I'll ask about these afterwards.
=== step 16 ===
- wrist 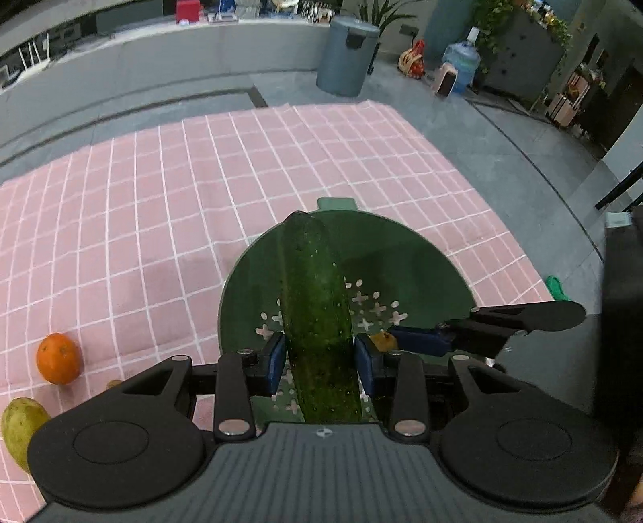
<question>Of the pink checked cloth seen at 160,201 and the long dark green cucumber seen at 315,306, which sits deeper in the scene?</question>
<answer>The pink checked cloth.</answer>
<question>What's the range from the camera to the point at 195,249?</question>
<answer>Around 279 mm.</answer>
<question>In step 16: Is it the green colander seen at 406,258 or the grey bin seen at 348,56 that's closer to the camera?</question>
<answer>The green colander.</answer>
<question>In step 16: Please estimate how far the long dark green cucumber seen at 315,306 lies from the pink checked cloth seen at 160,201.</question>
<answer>Around 264 mm.</answer>
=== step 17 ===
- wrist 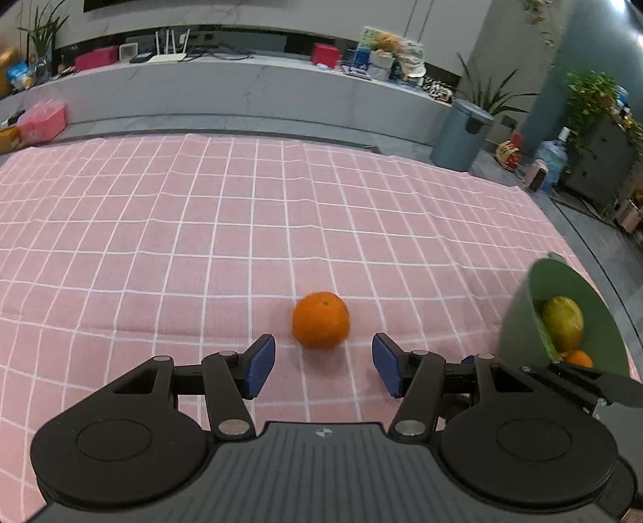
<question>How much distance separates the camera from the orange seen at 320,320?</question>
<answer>Around 217 mm.</answer>
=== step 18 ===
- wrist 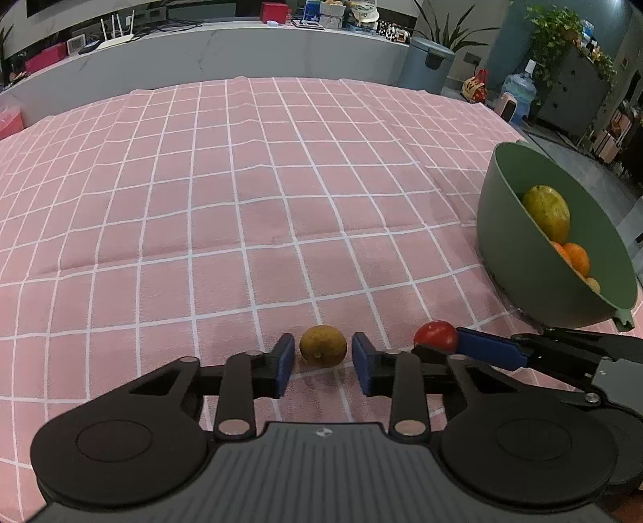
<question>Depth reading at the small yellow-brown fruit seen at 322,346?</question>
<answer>Around 159 mm.</answer>
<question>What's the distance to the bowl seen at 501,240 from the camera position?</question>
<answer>Around 199 mm.</answer>
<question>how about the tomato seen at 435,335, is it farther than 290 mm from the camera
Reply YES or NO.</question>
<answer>NO.</answer>
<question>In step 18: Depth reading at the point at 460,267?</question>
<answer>Around 235 mm.</answer>
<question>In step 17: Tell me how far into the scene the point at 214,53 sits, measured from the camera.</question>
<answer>Around 1248 mm.</answer>
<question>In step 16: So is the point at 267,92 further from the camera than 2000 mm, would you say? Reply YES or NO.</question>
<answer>NO.</answer>
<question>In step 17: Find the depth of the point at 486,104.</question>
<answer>Around 1541 mm.</answer>
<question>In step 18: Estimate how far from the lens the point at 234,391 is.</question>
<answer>Around 77 mm.</answer>
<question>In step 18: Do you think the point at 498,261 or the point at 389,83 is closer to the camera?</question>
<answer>The point at 498,261.</answer>
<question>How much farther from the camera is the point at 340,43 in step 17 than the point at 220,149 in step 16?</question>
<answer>1036 mm.</answer>
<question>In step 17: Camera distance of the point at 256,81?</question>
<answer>Around 1284 mm.</answer>
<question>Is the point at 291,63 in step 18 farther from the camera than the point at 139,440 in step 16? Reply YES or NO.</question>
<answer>YES.</answer>
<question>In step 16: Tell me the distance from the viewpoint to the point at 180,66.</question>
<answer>Around 1121 mm.</answer>
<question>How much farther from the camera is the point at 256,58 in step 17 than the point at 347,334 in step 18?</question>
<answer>1106 mm.</answer>
